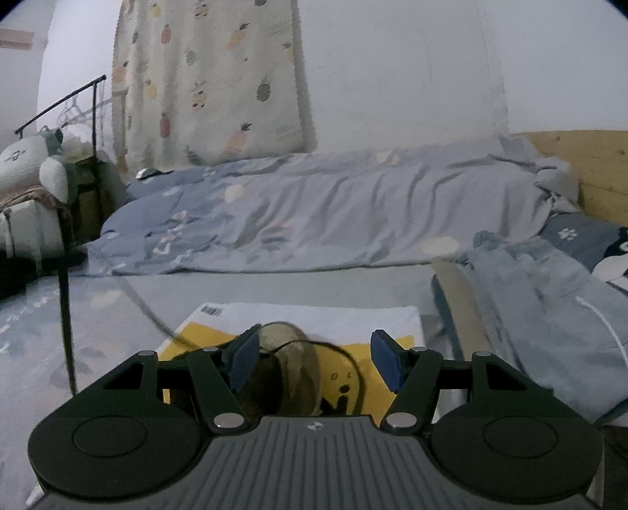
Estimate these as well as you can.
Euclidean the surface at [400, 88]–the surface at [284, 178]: 77.5 cm
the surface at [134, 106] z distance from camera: 126.4 cm
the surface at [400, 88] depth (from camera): 117.8 cm
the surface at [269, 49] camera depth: 114.2 cm
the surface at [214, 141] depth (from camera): 129.3 cm
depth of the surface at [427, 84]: 115.6 cm
